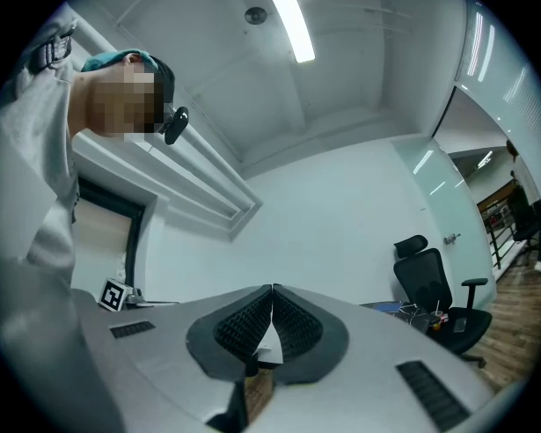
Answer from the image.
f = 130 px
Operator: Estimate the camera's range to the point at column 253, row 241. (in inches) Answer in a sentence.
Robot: The range from the camera to the point at column 253, row 241 is 63 inches.
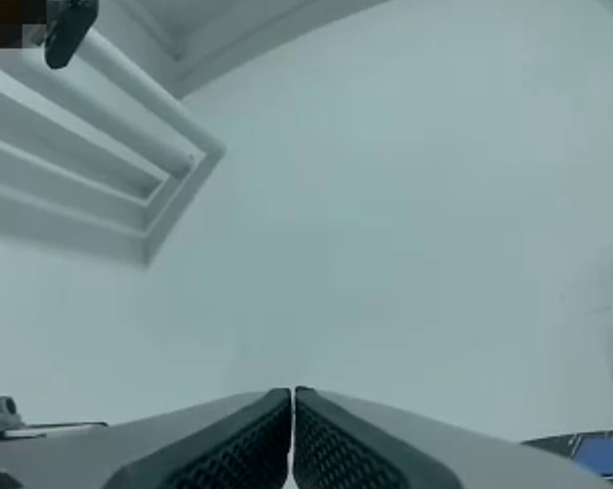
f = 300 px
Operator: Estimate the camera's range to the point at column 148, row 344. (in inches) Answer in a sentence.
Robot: The range from the camera to the point at column 148, row 344 is 49 inches.
